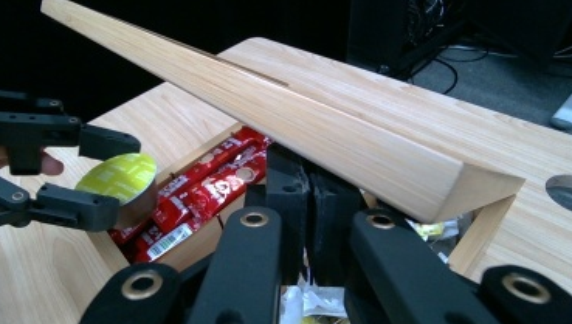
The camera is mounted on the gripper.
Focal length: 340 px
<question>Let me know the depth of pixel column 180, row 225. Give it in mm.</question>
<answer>249 mm</answer>
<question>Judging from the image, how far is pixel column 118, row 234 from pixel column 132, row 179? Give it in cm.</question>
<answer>7.7 cm</answer>
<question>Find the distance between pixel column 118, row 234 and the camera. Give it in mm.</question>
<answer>256 mm</answer>
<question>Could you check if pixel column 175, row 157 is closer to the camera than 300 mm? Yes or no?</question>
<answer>No</answer>
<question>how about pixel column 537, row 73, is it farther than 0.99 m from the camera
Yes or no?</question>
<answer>Yes</answer>
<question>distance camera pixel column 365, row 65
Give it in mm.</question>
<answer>1706 mm</answer>
